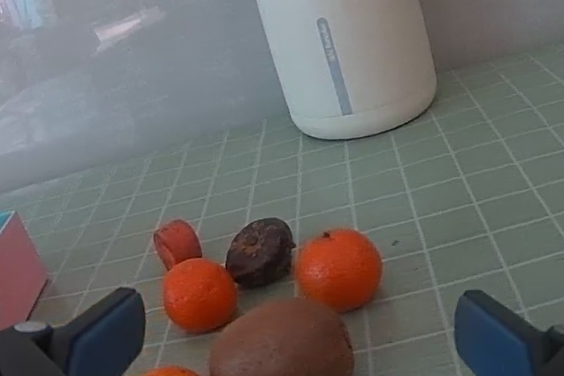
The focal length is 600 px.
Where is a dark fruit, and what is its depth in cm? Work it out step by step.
Position in the image: (259, 254)
Opposite edges: (246, 225), (274, 280)
Apparent size = √((274 − 246)² + (280 − 225)²) = 62 px
Real size ≈ 3.5 cm
Depth = focal length × real size / apparent size = 600 × 3.5 / 62 = 33.9 cm
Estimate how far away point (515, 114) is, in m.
0.42
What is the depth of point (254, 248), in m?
0.32
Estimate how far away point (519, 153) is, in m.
0.37
